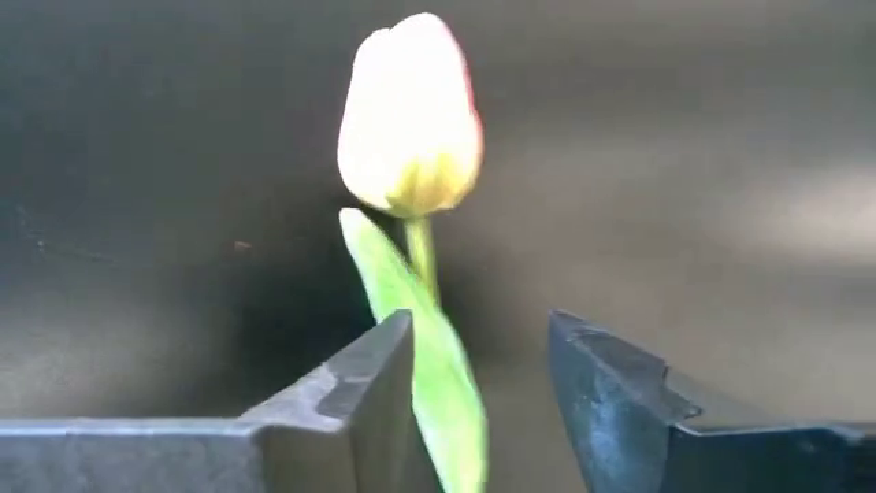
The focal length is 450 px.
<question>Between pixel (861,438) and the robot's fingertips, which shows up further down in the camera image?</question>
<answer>Pixel (861,438) is further down in the camera image.</answer>
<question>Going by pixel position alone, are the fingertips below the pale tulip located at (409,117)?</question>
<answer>Yes.</answer>
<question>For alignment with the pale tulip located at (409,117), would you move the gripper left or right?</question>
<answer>Looks like left.</answer>
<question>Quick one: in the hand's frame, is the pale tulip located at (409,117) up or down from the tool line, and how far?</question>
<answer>The gripper should go 49 mm up.</answer>
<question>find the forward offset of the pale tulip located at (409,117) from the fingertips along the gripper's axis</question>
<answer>Approximately 24 mm.</answer>
